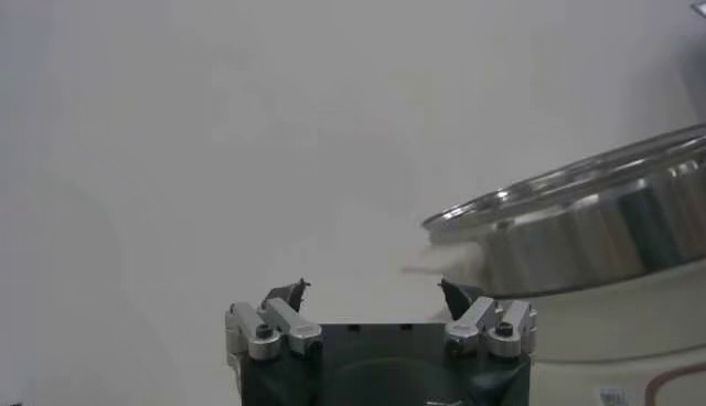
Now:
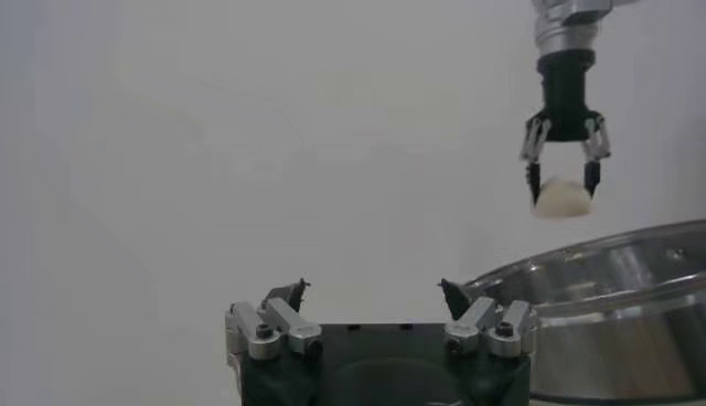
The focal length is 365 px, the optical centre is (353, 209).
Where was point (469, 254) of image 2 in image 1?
[438, 199]
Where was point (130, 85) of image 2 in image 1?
[71, 26]
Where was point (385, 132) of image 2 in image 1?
[351, 78]
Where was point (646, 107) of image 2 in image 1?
[605, 54]
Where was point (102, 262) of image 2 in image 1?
[56, 218]
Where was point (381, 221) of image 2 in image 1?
[350, 168]
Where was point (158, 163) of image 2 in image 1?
[110, 112]
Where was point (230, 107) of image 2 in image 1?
[185, 51]
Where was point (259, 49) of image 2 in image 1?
out of view
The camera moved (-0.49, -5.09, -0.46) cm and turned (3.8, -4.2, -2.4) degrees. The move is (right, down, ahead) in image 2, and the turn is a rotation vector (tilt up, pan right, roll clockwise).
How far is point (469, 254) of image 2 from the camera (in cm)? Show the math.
Match in image 1: (438, 199)
Lens distortion: small
Without the rotation = (438, 199) rotated by (-3.8, 4.2, 2.4) degrees = (467, 227)
Disparity in y = 227 − 254 = -27 px
Pixels from centre = 227 − 209 = 18 px
Depth = (focal length × move down − pixels from centre × move ahead) ÷ disparity = (365 × (-5.09) − 18 × (-0.46)) ÷ (-27) = (-1857.85 − (-8.28)) ÷ (-27) = -1849.57 ÷ (-27) = 68.5 cm
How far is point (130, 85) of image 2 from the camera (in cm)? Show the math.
Match in image 1: (71, 26)
Lens distortion: small
Without the rotation = (71, 26) rotated by (-3.8, 4.2, 2.4) degrees = (126, 53)
Disparity in y = 53 − 85 = -32 px
Pixels from centre = 53 − 209 = -156 px
Depth = (focal length × move down − pixels from centre × move ahead) ÷ disparity = (365 × (-5.09) − (-156) × (-0.46)) ÷ (-32) = (-1857.85 − 71.76) ÷ (-32) = -1929.61 ÷ (-32) = 60.3 cm
